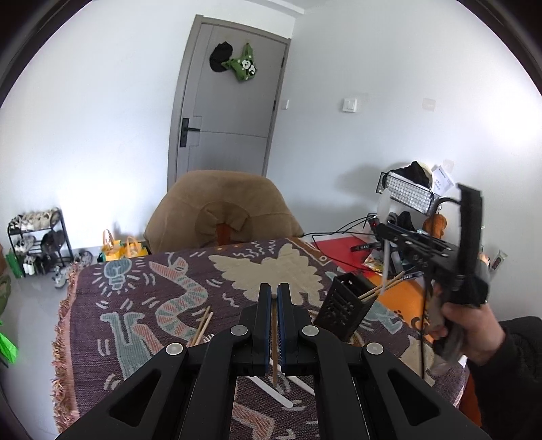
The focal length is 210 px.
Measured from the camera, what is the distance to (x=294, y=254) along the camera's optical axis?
61.4cm

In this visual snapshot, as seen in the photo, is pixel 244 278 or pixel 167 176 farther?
pixel 167 176

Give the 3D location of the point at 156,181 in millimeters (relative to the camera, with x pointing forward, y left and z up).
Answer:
(1429, 921, 429)

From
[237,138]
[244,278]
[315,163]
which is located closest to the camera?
[244,278]

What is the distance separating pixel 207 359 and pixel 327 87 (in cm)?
149.8

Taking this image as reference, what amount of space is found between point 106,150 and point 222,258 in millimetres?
1417

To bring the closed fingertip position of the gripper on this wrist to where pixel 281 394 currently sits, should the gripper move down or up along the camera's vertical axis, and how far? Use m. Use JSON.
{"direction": "down", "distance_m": 0.204}

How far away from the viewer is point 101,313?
0.928ft

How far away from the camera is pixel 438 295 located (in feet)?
0.587

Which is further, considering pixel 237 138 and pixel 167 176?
pixel 237 138

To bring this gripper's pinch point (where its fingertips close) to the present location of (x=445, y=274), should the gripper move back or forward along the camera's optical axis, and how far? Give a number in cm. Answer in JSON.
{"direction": "forward", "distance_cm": 2.3}

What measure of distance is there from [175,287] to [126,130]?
4.662 feet

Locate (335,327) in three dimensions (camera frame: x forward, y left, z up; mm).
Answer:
(337, -113, -165)

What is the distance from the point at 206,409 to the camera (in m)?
0.039

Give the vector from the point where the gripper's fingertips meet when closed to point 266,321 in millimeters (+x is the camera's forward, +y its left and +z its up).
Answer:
(-45, 2, -3)

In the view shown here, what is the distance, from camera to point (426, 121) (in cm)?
63.2

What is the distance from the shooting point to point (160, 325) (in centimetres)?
31.4

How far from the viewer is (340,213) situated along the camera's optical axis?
1183mm

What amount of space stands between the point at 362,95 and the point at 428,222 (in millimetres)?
772

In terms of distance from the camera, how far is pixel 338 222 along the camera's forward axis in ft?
3.935

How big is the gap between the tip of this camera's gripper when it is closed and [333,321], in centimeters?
26.6

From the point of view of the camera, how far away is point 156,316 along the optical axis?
33.0 centimetres

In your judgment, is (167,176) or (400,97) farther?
(167,176)

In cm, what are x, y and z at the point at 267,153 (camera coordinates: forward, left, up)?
(179.7, 4.5, 74.5)

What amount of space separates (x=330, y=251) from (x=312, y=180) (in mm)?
810

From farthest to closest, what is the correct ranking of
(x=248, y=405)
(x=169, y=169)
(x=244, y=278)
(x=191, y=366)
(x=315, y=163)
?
(x=169, y=169) > (x=315, y=163) > (x=244, y=278) > (x=248, y=405) > (x=191, y=366)

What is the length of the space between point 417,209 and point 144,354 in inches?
35.39
